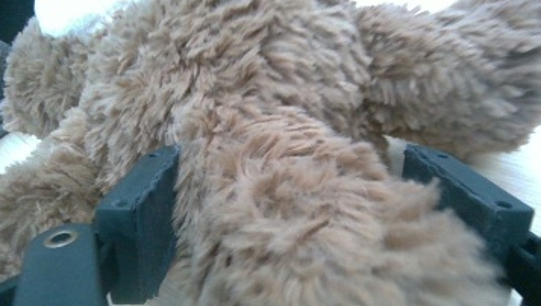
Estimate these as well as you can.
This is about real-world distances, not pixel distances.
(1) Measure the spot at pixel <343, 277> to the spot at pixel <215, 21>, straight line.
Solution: ~7.6cm
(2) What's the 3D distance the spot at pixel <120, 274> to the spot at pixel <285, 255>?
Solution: Close to 3.5cm.
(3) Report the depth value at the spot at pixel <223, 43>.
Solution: Roughly 9.3cm from the viewpoint.
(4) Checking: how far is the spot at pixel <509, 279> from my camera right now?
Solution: Roughly 6.8cm.
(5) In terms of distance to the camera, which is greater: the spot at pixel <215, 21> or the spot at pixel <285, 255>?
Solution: The spot at pixel <215, 21>.
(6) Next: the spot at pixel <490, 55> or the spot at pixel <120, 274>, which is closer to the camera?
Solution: Pretty sure it's the spot at pixel <120, 274>.
